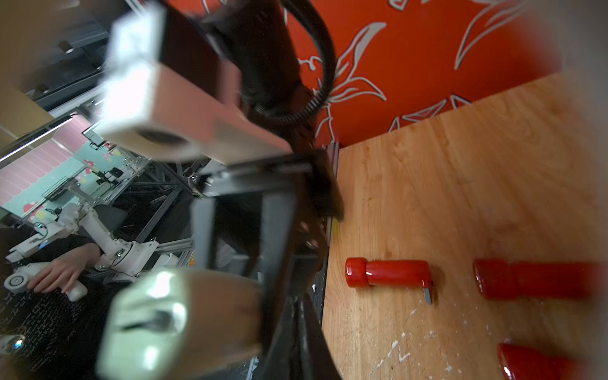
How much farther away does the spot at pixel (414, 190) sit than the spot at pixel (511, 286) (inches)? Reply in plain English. About 7.5 inches.
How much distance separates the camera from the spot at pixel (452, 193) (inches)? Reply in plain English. The spot at pixel (452, 193) sits about 15.3 inches away.
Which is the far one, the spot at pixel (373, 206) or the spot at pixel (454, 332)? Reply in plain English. I'd go with the spot at pixel (373, 206).
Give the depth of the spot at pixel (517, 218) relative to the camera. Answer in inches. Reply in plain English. 12.3 inches, roughly.
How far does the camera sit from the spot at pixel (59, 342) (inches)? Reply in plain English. Approximately 25.0 inches.
